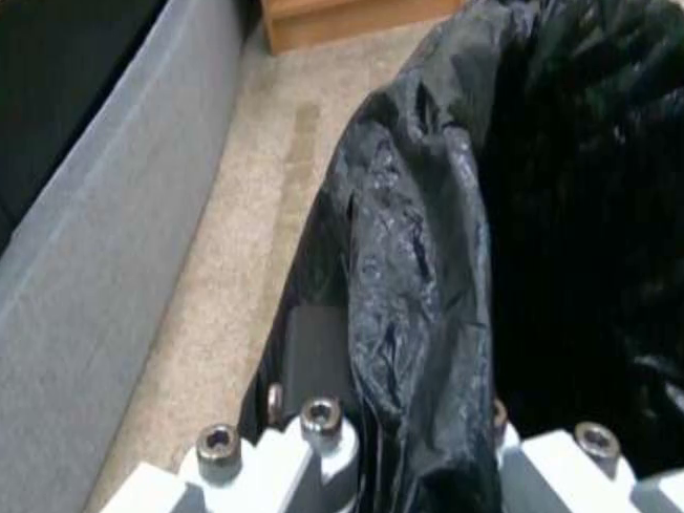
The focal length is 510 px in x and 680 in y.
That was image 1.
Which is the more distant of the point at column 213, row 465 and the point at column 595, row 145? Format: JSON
{"value": "point at column 595, row 145"}
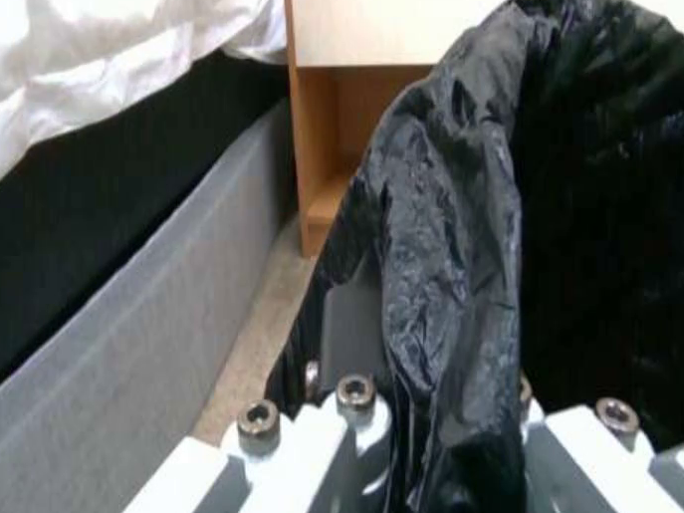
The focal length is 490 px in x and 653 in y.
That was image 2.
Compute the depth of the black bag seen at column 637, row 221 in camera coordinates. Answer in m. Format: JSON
{"value_m": 0.191}
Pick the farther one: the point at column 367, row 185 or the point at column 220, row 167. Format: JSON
{"value": "point at column 220, row 167"}
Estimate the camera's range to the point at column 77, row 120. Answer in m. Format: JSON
{"value_m": 0.415}
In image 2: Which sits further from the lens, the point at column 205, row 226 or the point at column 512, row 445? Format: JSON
{"value": "point at column 205, row 226"}
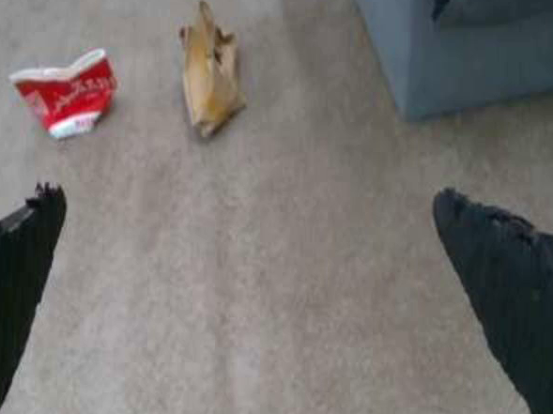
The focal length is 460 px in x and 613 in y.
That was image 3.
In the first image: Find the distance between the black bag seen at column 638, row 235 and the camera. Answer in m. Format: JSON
{"value_m": 0.192}
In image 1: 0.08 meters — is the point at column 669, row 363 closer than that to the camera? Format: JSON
{"value": false}
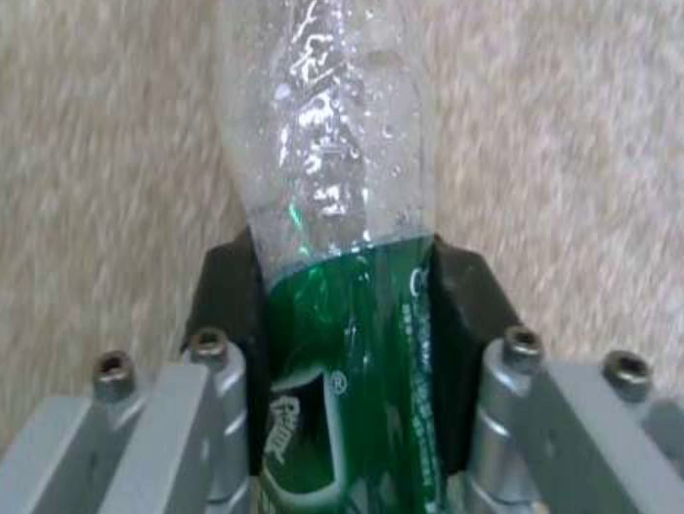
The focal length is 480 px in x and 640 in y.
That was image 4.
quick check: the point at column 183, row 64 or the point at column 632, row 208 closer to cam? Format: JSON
{"value": "point at column 183, row 64"}
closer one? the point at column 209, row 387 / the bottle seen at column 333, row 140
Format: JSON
{"value": "point at column 209, row 387"}
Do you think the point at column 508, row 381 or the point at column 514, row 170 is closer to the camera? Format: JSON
{"value": "point at column 508, row 381"}
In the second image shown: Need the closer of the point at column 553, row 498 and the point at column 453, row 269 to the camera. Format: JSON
{"value": "point at column 553, row 498"}
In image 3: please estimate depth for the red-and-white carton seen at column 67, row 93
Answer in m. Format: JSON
{"value_m": 0.675}
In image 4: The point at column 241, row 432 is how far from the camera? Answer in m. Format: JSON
{"value_m": 0.088}
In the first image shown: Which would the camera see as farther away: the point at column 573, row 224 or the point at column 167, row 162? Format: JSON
{"value": "point at column 167, row 162"}
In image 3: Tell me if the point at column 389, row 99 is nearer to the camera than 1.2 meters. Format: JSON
{"value": true}
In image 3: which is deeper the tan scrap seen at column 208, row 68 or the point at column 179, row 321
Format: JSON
{"value": "tan scrap seen at column 208, row 68"}
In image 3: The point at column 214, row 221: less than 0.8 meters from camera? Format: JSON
{"value": true}
